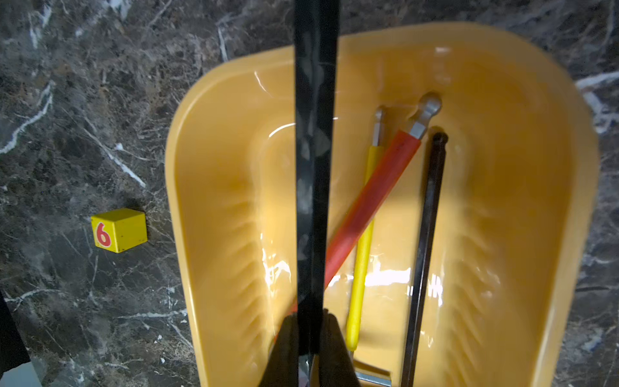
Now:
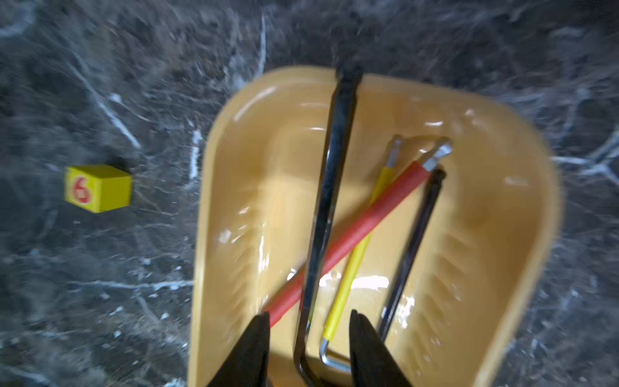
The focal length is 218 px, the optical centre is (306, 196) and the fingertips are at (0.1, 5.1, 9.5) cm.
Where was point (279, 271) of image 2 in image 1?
[288, 282]
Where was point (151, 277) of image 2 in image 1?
[178, 304]
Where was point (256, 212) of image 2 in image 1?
[250, 225]
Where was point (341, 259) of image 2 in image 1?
[346, 258]
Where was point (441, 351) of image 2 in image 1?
[486, 353]
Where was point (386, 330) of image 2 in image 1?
[417, 333]
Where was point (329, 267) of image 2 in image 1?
[334, 271]
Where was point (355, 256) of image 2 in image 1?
[361, 252]
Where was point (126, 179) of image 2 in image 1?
[140, 217]
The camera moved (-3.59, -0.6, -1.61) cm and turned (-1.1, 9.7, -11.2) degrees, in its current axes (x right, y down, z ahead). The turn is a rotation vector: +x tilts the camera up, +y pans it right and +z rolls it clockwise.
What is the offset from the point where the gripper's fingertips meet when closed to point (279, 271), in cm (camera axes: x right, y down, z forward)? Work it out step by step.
Match in image 1: (288, 282)
Lens distortion: small
Without the rotation = (288, 282) rotated by (1.1, -9.7, 11.2) degrees = (234, 271)
Disparity in x = 234 - 279 = -45 px
Pixels from centre = 234 - 306 = -72 px
Depth = (focal length * move right - pixels from centre * move ahead) / disparity = (218 * (-3.59) - (-72) * (-1.61)) / (-45) = (-782.62 - 115.92) / (-45) = -898.54 / (-45) = 20.0 cm
Right of the camera: about -2.5 cm
Down from the camera: about 6.4 cm
Offset = (right, down, depth) - fingertips = (-2.5, 6.4, 20.0) - (0.1, 5.1, 9.5) = (-2.6, 1.3, 10.5) cm
Between the fingers? no
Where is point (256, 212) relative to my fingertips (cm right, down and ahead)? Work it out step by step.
Match in image 1: (250, 225)
Lens distortion: small
Without the rotation = (250, 225) rotated by (1.1, -9.7, 11.2) degrees = (204, 207)
Disparity in x = 204 - 256 = -52 px
Pixels from centre = 204 - 306 = -102 px
Depth = (focal length * move right - pixels from centre * move ahead) / disparity = (218 * (-3.59) - (-102) * (-1.61)) / (-52) = (-782.62 - 164.22) / (-52) = -946.84 / (-52) = 18.2 cm
Right of the camera = (x - centre x) * depth / focal length = (256 - 306) * 18.2 / 218 = -4.2 cm
Down from the camera = (y - centre y) * depth / focal length = (212 - 196) * 18.2 / 218 = 1.3 cm
Offset = (right, down, depth) - fingertips = (-4.2, 1.3, 18.2) - (0.1, 5.1, 9.5) = (-4.3, -3.8, 8.7) cm
Between the fingers? no
